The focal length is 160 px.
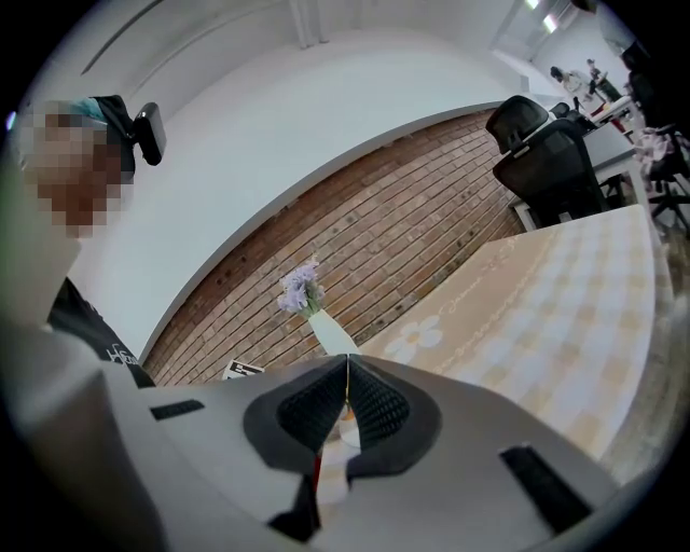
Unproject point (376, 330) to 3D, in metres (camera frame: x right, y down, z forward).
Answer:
(0.140, 0.260, 0.730)

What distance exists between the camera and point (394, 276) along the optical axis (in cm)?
73.4

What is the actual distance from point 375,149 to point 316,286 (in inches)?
30.24

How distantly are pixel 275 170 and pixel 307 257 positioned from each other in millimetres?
421

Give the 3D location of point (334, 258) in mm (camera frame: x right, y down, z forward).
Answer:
(-55, -76, 741)

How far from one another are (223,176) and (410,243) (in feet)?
3.20

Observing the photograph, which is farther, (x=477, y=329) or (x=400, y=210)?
(x=400, y=210)

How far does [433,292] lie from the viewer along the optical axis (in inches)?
22.72

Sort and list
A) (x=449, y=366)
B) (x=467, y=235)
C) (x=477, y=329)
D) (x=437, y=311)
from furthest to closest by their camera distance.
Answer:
(x=467, y=235), (x=437, y=311), (x=477, y=329), (x=449, y=366)

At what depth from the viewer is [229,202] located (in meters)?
0.61

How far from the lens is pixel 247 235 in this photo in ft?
2.28

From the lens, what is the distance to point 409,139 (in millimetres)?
748

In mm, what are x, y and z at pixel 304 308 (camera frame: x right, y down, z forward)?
(-106, 86, 397)

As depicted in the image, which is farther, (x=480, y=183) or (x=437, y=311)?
(x=480, y=183)

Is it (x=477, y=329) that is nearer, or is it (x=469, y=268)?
(x=477, y=329)

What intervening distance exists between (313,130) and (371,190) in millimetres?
409

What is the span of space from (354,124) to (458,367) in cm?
97.9

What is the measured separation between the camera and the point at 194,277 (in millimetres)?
630

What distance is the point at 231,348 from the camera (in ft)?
2.43

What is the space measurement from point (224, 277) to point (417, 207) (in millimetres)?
1062

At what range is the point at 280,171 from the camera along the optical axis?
615mm

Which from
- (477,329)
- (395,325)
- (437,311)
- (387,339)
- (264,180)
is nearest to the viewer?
(477,329)

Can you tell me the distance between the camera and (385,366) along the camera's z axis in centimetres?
9.2
